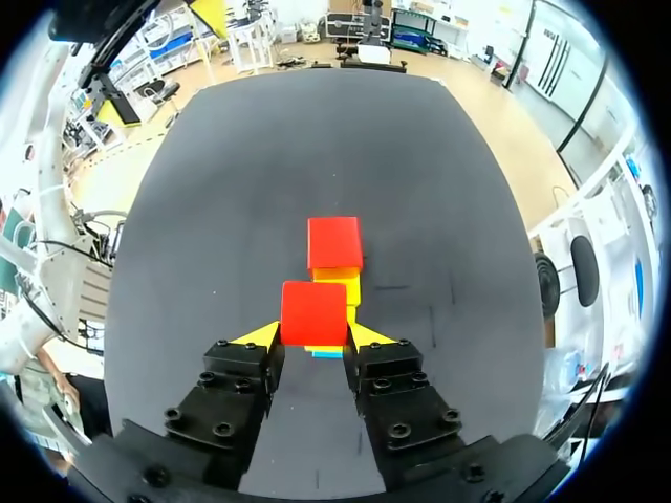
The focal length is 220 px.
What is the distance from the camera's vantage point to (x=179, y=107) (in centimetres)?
168.6

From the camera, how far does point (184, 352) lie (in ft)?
0.656

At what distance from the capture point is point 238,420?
0.138 feet

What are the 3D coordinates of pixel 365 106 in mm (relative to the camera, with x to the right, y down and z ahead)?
(81, -257, 349)

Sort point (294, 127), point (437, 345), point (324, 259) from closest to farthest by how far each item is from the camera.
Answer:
point (324, 259), point (437, 345), point (294, 127)

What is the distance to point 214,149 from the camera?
32.1 centimetres

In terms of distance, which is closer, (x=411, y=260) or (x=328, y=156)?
(x=411, y=260)

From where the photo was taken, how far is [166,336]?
20.7 cm

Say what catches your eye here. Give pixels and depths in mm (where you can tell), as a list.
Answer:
- red cube [314,312]: 95 mm
- yellow cubes [338,283]
- blue cubes [326,354]

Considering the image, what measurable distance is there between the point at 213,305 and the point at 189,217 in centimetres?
13.3

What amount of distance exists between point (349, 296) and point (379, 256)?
11.4 cm

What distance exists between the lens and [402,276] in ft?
0.754

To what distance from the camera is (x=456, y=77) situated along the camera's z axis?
173.0 cm

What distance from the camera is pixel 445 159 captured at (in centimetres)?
29.4

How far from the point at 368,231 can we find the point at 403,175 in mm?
104

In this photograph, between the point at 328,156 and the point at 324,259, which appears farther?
the point at 328,156

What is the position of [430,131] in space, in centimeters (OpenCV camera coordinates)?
(19.1, -20.0, 32.0)

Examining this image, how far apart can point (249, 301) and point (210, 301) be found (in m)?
0.049
